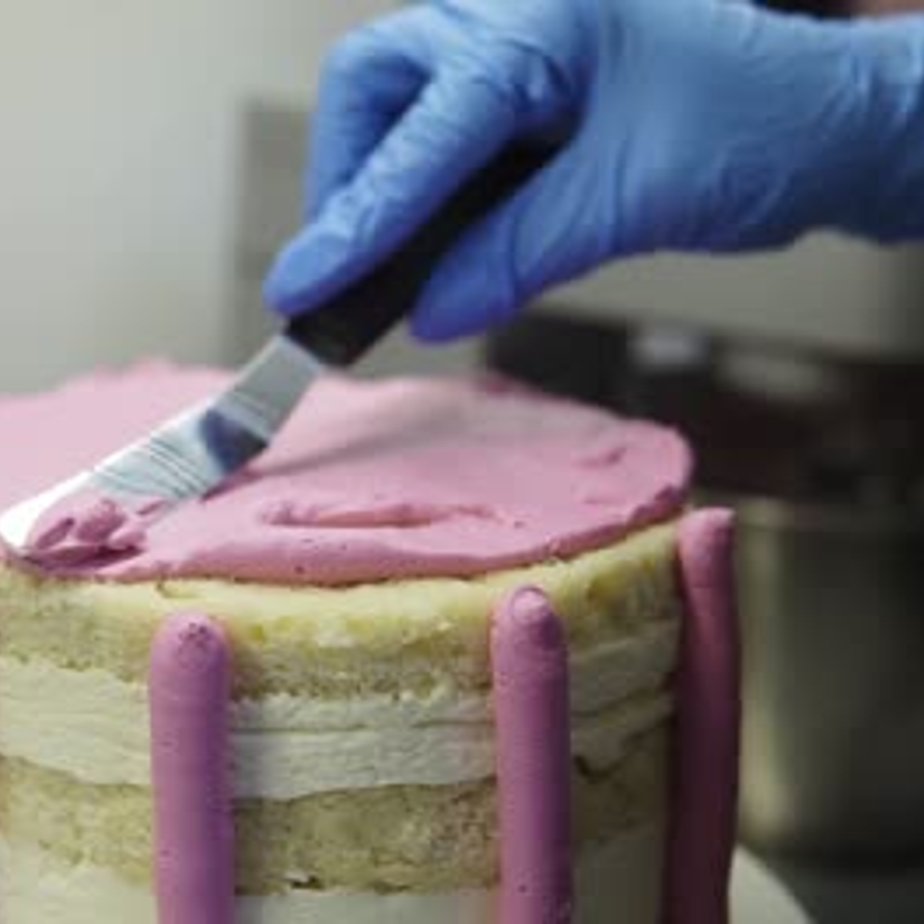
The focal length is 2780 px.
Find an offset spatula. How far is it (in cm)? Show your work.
Location: (271, 379)
Endpoints: (26, 554), (551, 155)
Size in pixels = √((551 − 26)² + (554 − 155)²) = 659 px
Physical size ≈ 15.6 cm
Depth = focal length × physical size ÷ size in pixels = 2780 × 15.6 ÷ 659 = 65.8 cm
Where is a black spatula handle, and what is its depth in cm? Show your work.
Location: (411, 264)
Endpoints: (313, 351), (554, 148)
Size in pixels = √((554 − 313)² + (351 − 148)²) = 315 px
Physical size ≈ 7.8 cm
Depth = focal length × physical size ÷ size in pixels = 2780 × 7.8 ÷ 315 = 68.8 cm
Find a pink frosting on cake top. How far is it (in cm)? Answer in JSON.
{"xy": [323, 477], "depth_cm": 64.3}
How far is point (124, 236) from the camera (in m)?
1.016
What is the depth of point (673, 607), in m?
0.629
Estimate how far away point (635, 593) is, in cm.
61.5
